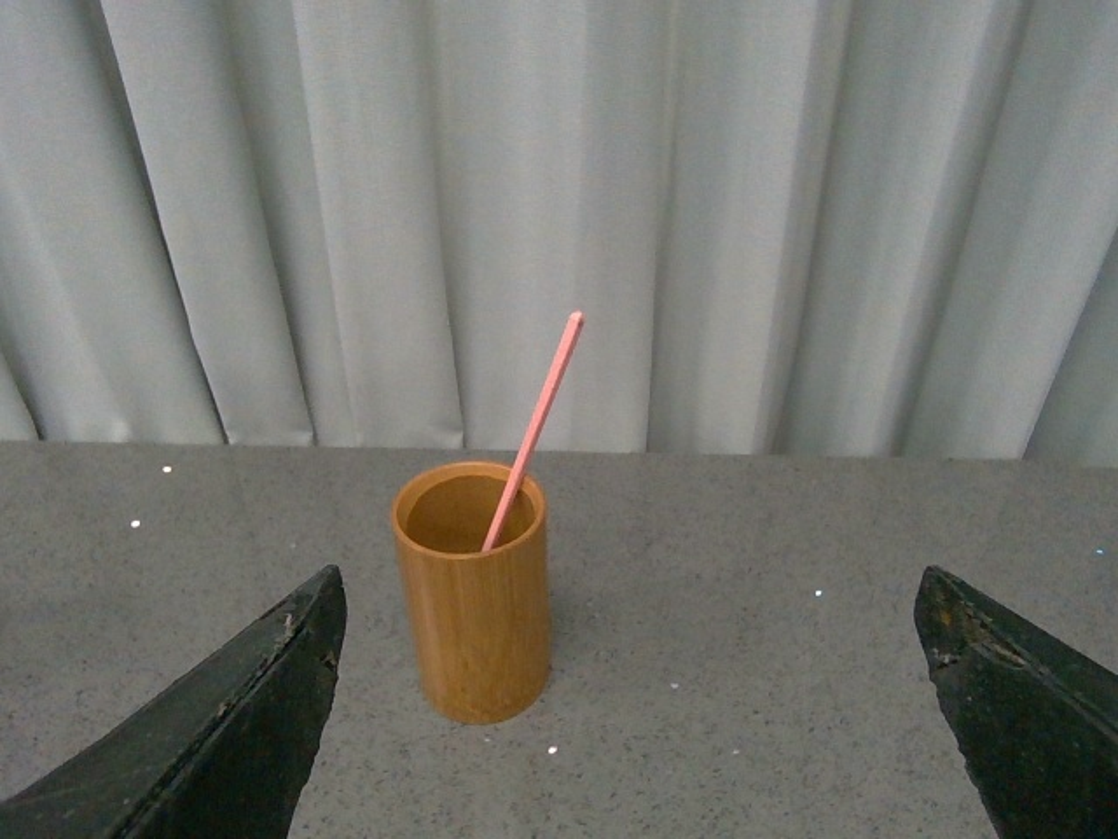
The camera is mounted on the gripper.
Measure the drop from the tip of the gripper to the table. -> The tips are 28.4 cm up.
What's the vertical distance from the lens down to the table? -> The camera is at 35.5 cm.
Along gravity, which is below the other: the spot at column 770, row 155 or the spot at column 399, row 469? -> The spot at column 399, row 469 is lower.
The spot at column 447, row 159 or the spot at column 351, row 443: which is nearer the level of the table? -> It's the spot at column 351, row 443.
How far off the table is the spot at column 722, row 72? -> Its height is 31.4 cm.
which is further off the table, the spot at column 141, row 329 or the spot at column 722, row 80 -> The spot at column 722, row 80 is higher.
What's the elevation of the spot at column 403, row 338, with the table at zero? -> Its height is 11.4 cm.
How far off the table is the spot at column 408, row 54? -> It's 32.6 cm up.
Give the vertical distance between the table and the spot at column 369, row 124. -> It's 28.3 cm up.
